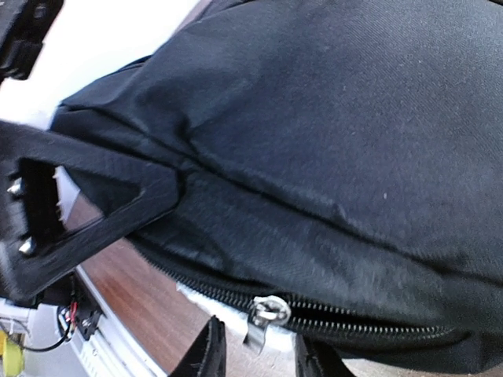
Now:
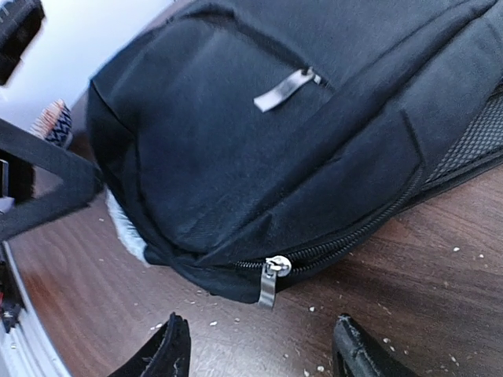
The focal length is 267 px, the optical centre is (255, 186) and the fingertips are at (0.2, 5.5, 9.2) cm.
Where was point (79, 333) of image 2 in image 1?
[173, 330]
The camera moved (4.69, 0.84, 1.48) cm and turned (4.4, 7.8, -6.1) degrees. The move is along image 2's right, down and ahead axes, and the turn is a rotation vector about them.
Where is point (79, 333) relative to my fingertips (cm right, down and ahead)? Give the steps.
In image 1: (173, 330)
Lens distortion: too large to triangulate
Estimated depth ≈ 20.5 cm
Right of the camera ≈ -18.2 cm
Down from the camera ≈ 15.2 cm
From the fingertips = (right, down, depth) − fingertips = (-18.2, 15.2, 20.5) − (0.2, 5.5, 9.2) = (-18.4, 9.7, 11.3) cm
Between the fingers? no
